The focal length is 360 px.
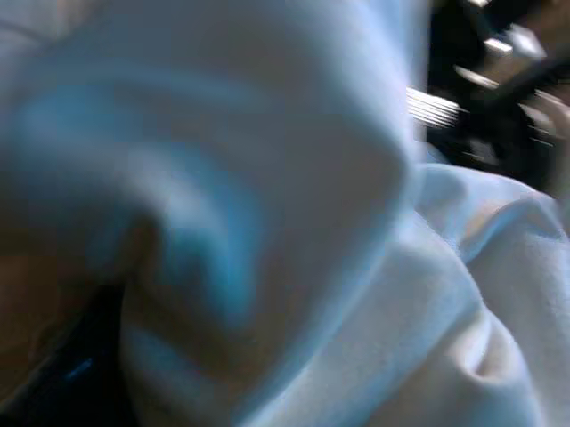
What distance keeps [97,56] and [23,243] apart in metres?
0.038

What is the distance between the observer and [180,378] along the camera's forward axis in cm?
6.2

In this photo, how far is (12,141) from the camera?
6.1 centimetres

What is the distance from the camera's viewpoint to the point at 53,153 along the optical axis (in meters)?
0.061

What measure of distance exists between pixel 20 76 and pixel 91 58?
13mm

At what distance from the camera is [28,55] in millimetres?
70

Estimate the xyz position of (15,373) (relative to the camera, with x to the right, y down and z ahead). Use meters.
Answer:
(-0.048, 0.028, 0.065)

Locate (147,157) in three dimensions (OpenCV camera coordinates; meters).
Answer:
(-0.025, -0.010, 0.064)

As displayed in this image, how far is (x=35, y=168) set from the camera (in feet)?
0.200

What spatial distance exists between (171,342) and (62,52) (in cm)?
6.0

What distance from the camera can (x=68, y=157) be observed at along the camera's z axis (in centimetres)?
6.2

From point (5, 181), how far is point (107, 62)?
0.028 metres

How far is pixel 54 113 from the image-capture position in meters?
0.063

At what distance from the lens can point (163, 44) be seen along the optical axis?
2.84 inches

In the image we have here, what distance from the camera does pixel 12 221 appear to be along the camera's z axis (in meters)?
0.064

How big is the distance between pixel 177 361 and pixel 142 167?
0.034 meters

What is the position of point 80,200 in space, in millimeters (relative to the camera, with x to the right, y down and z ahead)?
(-35, -2, 62)
